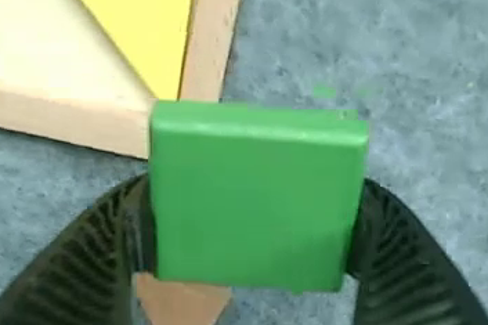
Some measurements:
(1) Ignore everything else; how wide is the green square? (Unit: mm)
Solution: 37
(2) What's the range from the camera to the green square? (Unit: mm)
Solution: 109
